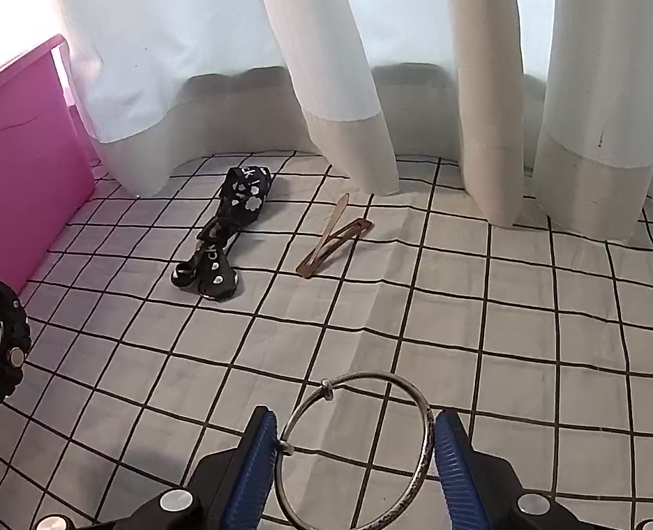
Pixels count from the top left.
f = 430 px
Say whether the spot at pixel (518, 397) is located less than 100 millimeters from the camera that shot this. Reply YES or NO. NO
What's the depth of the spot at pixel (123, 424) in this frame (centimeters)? roughly 23.0 centimeters
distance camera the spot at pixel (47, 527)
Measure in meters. roughly 0.058 meters
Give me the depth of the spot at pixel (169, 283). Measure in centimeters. roughly 31.1 centimeters
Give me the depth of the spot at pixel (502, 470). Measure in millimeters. roughly 80 millimeters
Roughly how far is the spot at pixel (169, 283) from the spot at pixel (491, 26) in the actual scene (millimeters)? roughly 279 millimeters
